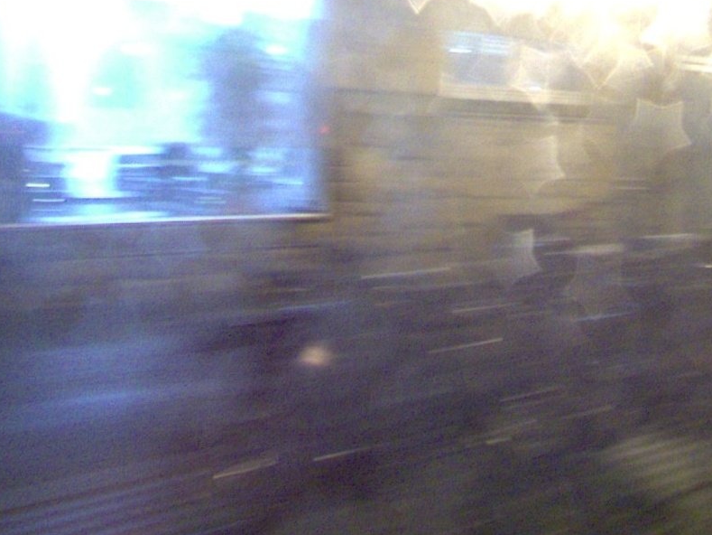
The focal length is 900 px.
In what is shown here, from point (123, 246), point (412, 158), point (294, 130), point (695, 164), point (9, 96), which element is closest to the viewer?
point (9, 96)

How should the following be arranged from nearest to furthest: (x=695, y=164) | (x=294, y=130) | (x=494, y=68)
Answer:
(x=294, y=130) < (x=494, y=68) < (x=695, y=164)

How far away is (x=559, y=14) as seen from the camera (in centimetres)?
920

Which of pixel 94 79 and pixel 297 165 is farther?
pixel 297 165

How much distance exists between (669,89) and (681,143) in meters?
0.79

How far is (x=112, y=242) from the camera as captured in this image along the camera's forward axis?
22.4ft

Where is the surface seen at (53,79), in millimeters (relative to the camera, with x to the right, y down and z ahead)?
(-2203, -1320, 6556)

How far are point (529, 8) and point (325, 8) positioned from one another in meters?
2.48

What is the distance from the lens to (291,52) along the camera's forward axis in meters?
7.61

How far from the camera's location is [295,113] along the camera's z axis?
7680 millimetres

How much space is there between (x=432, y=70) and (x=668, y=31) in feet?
10.0

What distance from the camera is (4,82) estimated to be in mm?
6363

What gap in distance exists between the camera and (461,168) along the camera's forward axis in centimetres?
857

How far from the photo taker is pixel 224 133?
735cm

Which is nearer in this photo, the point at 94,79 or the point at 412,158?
the point at 94,79

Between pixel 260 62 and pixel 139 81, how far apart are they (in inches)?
42.4

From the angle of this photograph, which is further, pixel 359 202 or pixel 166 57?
pixel 359 202

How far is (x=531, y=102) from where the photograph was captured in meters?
8.76

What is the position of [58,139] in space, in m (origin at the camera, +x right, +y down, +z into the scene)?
(-2.17, -0.90, 6.63)

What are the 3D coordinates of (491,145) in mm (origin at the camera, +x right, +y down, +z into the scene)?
(1337, -1155, 8679)

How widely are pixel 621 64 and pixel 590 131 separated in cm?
87

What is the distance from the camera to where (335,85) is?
7.84 metres

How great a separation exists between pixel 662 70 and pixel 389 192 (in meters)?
3.74
